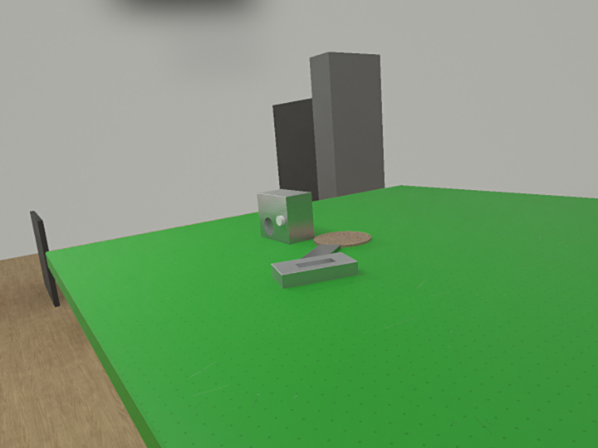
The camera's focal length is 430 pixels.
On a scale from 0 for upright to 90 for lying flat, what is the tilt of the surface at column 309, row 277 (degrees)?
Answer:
0
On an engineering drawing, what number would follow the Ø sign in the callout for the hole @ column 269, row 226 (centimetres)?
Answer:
3.1
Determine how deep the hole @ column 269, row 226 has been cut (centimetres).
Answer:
0.7
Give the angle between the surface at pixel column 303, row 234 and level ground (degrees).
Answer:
90
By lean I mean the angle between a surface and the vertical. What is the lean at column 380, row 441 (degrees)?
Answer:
90
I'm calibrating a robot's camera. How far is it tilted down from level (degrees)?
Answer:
12
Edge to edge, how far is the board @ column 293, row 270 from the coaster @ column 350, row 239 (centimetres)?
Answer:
8.5
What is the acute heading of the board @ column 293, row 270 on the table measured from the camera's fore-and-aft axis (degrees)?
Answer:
73
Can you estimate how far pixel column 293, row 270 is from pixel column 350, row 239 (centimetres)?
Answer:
20.0
